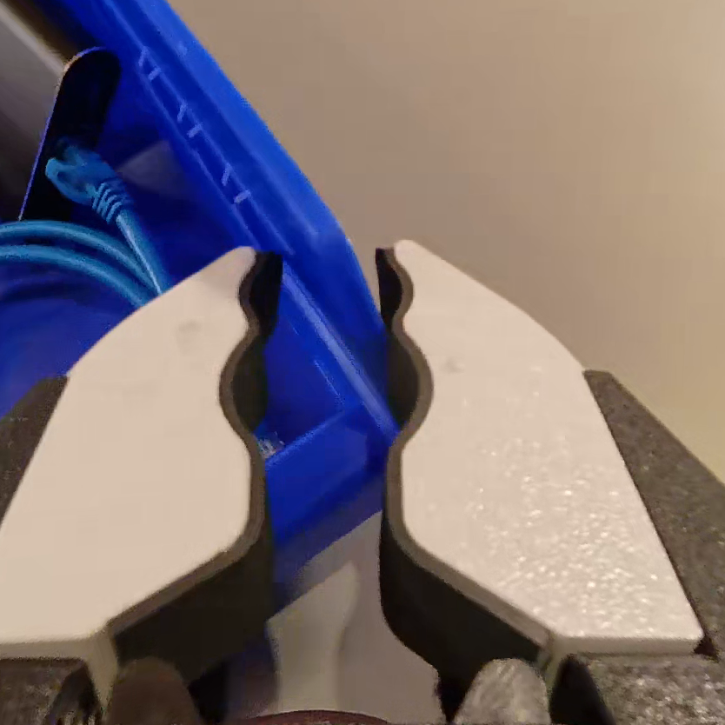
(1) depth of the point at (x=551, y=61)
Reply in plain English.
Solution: 22.9 cm, roughly.
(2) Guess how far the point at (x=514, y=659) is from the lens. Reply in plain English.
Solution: 6.8 cm, roughly.
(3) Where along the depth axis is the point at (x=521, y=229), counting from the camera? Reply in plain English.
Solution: 20.8 cm, roughly.
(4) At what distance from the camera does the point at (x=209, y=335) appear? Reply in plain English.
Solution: The depth is 10.0 cm.
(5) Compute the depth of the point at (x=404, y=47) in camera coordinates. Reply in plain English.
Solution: The point at (x=404, y=47) sits about 24.6 cm away.
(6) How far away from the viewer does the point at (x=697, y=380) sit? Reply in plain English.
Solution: I'd estimate 18.1 cm.
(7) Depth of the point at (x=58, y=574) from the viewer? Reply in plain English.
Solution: Roughly 6.9 cm from the viewpoint.
